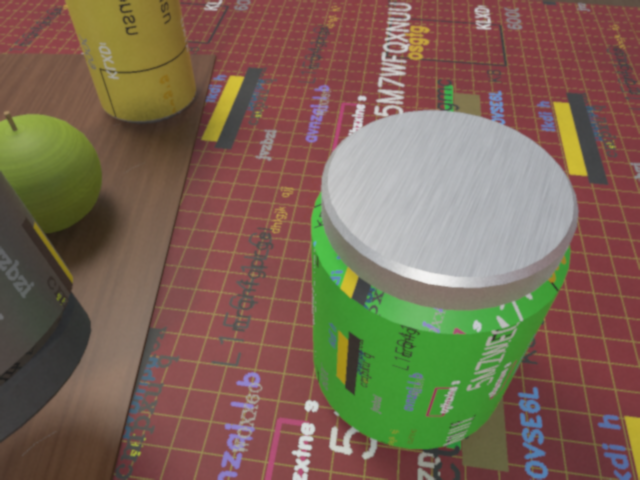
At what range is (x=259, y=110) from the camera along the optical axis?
394 millimetres

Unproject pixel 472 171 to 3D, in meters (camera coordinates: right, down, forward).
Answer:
(0.049, -0.022, 0.180)

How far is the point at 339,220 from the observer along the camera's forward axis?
0.545 feet

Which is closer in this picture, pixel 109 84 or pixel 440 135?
pixel 440 135

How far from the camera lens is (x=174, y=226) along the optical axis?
0.319 meters

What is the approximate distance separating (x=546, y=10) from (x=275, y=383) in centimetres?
42.1

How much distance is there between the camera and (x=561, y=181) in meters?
0.177

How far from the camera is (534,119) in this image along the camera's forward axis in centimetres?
38.7

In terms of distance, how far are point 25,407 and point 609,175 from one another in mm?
337

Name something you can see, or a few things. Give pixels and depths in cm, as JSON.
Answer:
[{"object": "jar", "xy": [433, 271], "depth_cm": 15.3}]

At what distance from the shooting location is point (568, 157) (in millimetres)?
360

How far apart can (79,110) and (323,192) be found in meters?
0.282

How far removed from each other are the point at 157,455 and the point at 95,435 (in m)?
0.028

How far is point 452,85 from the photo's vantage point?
1.359 ft

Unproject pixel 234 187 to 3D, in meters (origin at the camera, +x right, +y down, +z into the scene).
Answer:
(-0.052, -0.032, 0.341)

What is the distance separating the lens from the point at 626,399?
249 millimetres

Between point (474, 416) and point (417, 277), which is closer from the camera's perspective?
point (417, 277)

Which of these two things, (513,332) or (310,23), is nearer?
(513,332)
